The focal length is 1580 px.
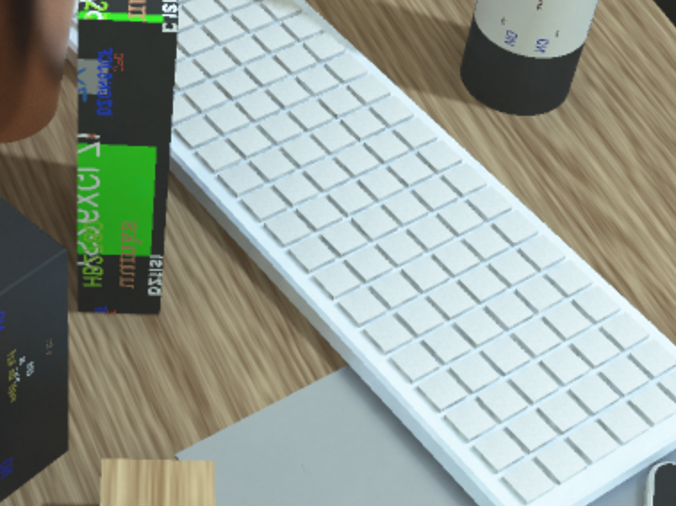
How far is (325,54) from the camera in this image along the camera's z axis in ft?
2.740

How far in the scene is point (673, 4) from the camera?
51.61 inches

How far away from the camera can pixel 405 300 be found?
0.726 meters

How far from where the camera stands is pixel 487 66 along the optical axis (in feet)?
2.739

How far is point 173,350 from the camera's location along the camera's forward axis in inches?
28.01

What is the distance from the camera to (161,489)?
0.620 m
